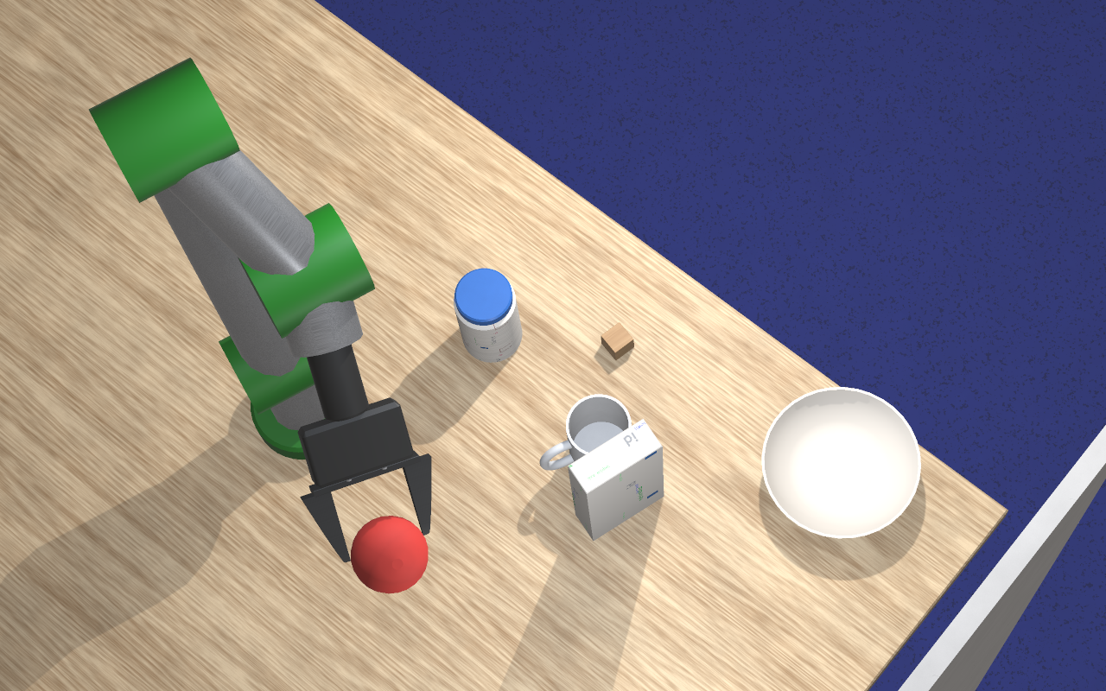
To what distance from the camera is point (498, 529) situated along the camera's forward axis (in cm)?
242.5

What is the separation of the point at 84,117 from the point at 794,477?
0.941 m

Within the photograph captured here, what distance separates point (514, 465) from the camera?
245.0 cm

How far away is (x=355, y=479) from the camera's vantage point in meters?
2.008

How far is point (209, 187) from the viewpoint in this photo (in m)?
1.846

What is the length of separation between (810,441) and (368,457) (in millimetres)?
623

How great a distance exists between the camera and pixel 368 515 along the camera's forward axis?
243.9cm

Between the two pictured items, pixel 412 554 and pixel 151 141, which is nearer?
pixel 151 141

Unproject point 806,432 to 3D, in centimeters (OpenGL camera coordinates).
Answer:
(27.8, -9.5, -243.5)

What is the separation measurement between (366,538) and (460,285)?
0.452 metres

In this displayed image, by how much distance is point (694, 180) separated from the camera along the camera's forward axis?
341.6 cm

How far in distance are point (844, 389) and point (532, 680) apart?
46.2 cm

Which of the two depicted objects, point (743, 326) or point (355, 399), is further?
point (743, 326)

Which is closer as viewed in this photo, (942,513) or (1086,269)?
(942,513)

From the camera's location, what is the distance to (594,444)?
2449 millimetres

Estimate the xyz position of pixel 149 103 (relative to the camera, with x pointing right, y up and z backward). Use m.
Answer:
(-0.327, 0.196, -1.798)

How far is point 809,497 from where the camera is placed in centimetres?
241.4
